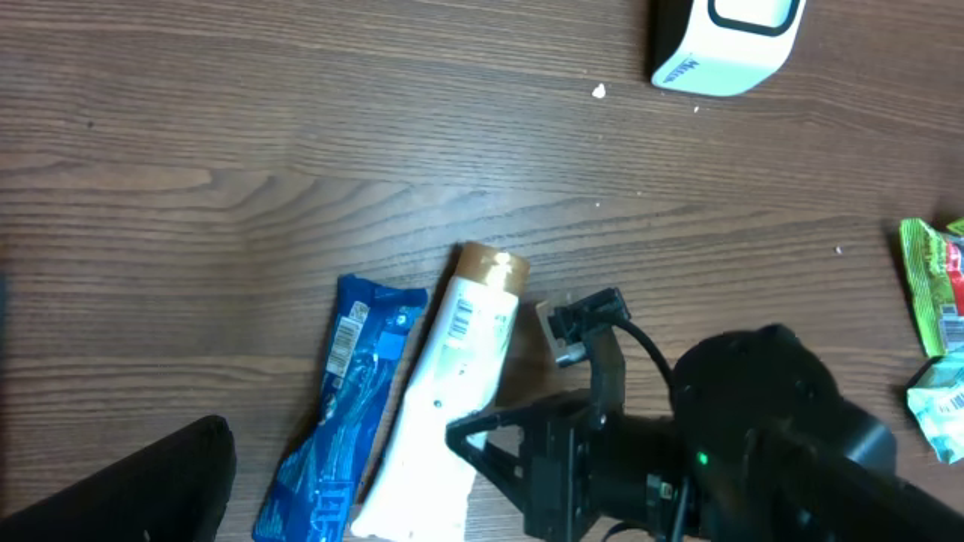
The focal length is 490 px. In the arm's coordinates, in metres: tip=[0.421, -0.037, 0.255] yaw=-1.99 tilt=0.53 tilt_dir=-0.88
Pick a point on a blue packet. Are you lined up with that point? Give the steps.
Blue packet: pixel (372, 347)
Spot straight below the gripper: (394, 327)
Error right in the image ≈ -0.014 m
Error up in the image ≈ -0.013 m
Image right, in the arm's axes = (cos(yaw), sin(yaw)) = (cos(-1.99), sin(-1.99)) = (-0.407, -0.913)
Image up, in the arm's axes = (-sin(yaw), cos(yaw)) = (0.913, -0.407)
Move = error right × image right + error up × image up = -0.014 × (-0.407, -0.913) + (-0.013) × (0.913, -0.407) = (-0.006, 0.018) m
Target = tip + move = (0.421, -0.037) + (-0.006, 0.018) = (0.415, -0.019) m
Length of the move = √((-0.006)² + 0.018²) = 0.019 m
Lined up (within 0.02 m)? 0.019 < 0.02, so yes
